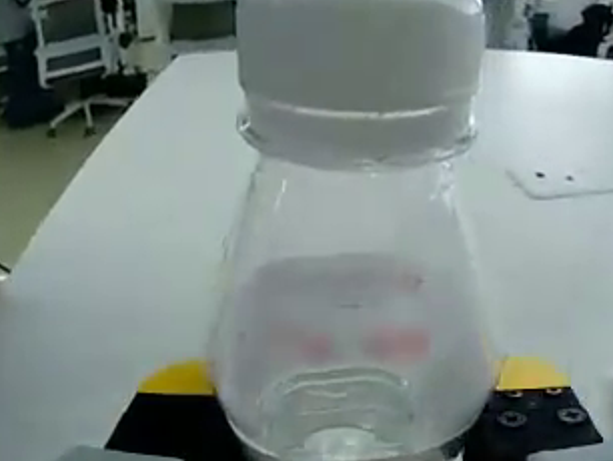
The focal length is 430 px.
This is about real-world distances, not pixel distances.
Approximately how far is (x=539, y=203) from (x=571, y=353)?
171 millimetres

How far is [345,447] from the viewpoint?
0.230 ft

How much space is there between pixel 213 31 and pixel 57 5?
1.128m

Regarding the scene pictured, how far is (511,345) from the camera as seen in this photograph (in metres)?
0.223

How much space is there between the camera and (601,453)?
0.054m

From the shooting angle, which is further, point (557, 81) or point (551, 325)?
point (557, 81)

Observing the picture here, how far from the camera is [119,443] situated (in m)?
0.072

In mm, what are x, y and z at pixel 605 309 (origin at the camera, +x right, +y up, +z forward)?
(200, -61, 232)

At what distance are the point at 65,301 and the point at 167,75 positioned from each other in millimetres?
560

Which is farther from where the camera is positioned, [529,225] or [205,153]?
[205,153]

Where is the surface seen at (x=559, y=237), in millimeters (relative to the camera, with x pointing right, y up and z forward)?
(202, -11, 298)

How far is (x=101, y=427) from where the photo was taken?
0.619 ft

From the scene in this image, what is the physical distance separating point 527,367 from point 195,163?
15.02 inches

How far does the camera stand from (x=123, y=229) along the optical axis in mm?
329

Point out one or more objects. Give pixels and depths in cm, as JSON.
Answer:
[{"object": "table", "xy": [601, 223], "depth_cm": 30.9}]

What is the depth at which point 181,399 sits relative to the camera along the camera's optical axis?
3.55 inches

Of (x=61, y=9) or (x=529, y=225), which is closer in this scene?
(x=529, y=225)

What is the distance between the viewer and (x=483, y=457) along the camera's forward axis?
0.226 feet
